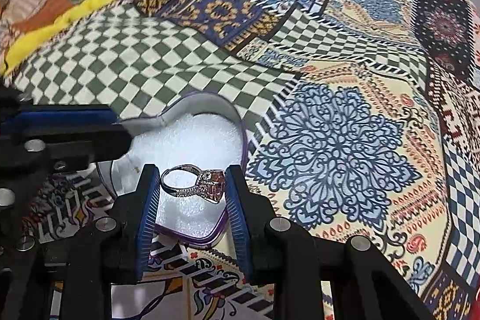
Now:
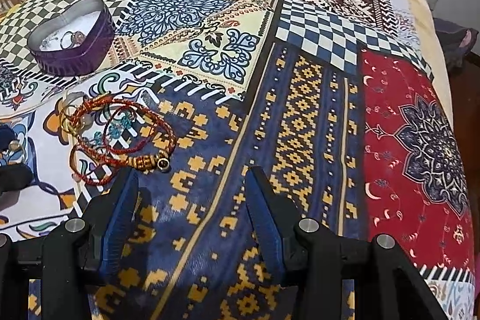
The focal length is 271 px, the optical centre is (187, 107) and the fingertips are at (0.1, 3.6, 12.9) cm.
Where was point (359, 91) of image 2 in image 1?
[470, 311]
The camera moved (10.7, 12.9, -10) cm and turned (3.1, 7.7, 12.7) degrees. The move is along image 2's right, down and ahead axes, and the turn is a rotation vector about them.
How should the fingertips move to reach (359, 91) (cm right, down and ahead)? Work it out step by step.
Same point in image 1: (470, 311)
Lens distortion: too large to triangulate
Estimated depth ≈ 19.1 cm
Right of the camera ≈ 14.2 cm
Down from the camera ≈ -1.3 cm
Offset = (right, down, depth) - fingertips = (14.2, -1.3, 19.1) - (0.1, 3.6, 12.9) = (14.1, -4.9, 6.2) cm
Between the fingers? no
